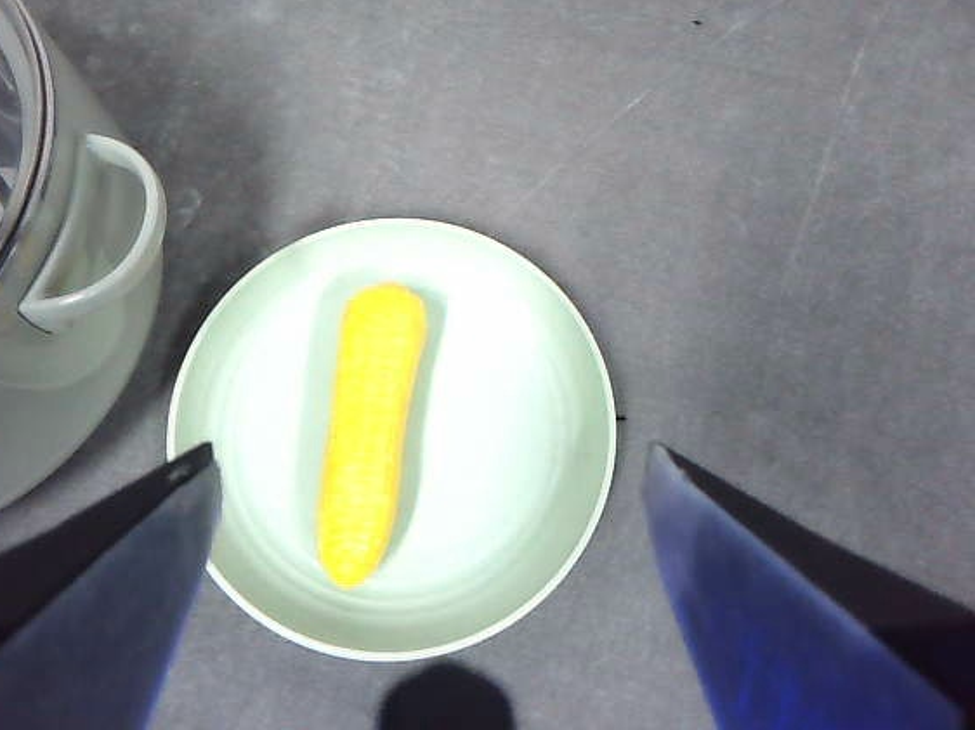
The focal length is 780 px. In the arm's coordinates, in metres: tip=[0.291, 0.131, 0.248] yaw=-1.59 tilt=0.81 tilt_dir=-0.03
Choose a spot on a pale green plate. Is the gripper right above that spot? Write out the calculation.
Pale green plate: at (510, 451)
Going straight down, the gripper lands at: (417, 595)
Error right in the picture ≈ 0.043 m
Error up in the picture ≈ 0.065 m
Picture right, in the arm's axes = (cos(yaw), sin(yaw)) = (cos(-1.59), sin(-1.59)) = (-0.019, -1.000)
Picture up, in the arm's axes = (-sin(yaw), cos(yaw)) = (1.000, -0.019)
Move = error right × picture right + error up × picture up = 0.043 × (-0.019, -1.000) + 0.065 × (1.000, -0.019) = (0.064, -0.044) m
Target = tip + move = (0.291, 0.131) + (0.064, -0.044) = (0.355, 0.087) m
Distance to move = √(0.064² + (-0.044)²) = 0.078 m
Lined up (within 0.02 m)? 0.078 ≥ 0.02, so no
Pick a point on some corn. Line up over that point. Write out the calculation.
Corn: at (382, 332)
Going straight down, the gripper lands at: (417, 595)
Error right in the picture ≈ -0.019 m
Error up in the picture ≈ 0.109 m
Picture right, in the arm's axes = (cos(yaw), sin(yaw)) = (cos(-1.59), sin(-1.59)) = (-0.019, -1.000)
Picture up, in the arm's axes = (-sin(yaw), cos(yaw)) = (1.000, -0.019)
Move = error right × picture right + error up × picture up = -0.019 × (-0.019, -1.000) + 0.109 × (1.000, -0.019) = (0.109, 0.017) m
Target = tip + move = (0.291, 0.131) + (0.109, 0.017) = (0.400, 0.148) m
Distance to move = √(0.109² + 0.017²) = 0.110 m
Lined up to begin with (within 0.02 m)? 0.110 ≥ 0.02, so no
